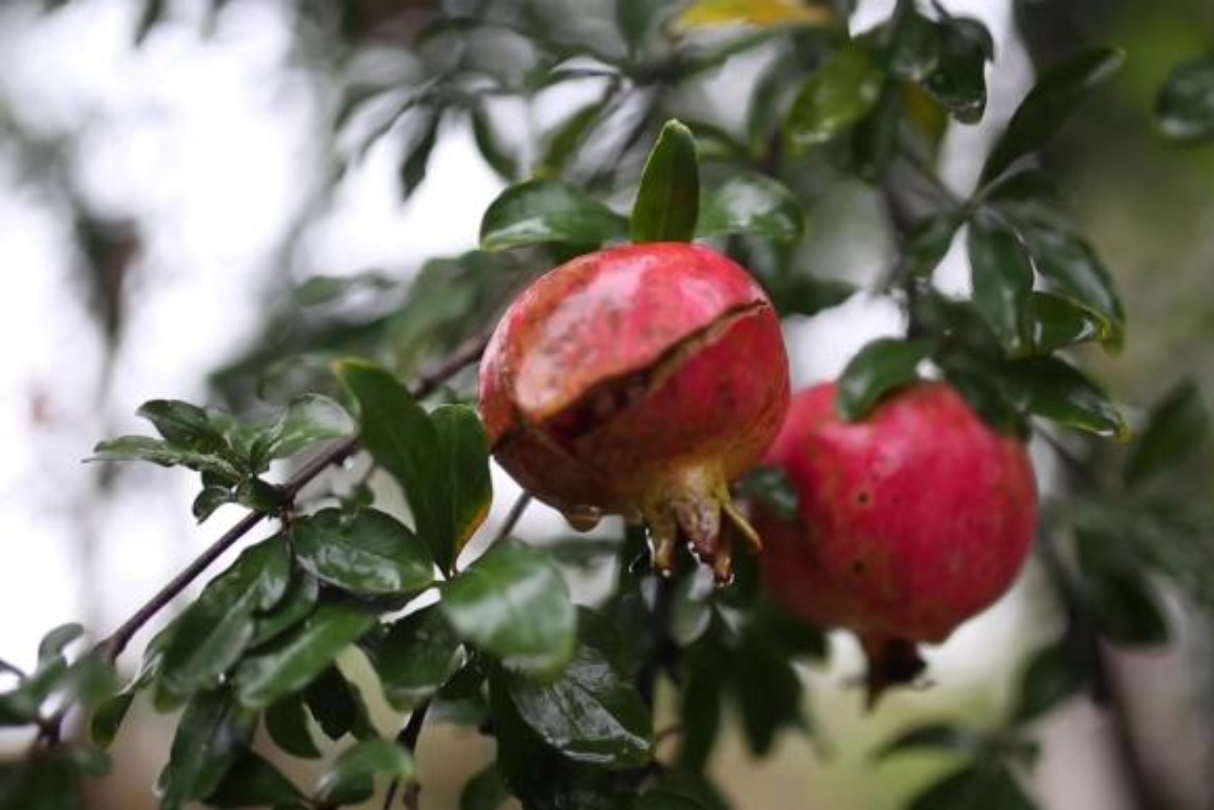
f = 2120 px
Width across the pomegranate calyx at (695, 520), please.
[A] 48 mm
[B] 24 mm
[B] 24 mm
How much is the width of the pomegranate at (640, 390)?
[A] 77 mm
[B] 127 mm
[A] 77 mm
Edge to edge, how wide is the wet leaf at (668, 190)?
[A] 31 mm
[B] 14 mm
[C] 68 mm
[B] 14 mm
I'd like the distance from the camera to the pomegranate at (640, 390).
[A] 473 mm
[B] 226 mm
[A] 473 mm
